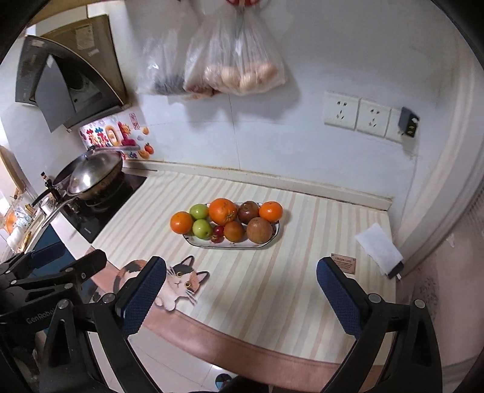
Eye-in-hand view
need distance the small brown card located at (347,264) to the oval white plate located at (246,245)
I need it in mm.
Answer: The distance is about 278 mm.
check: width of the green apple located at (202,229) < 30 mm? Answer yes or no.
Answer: No.
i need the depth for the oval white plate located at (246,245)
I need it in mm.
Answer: Looks like 491 mm.
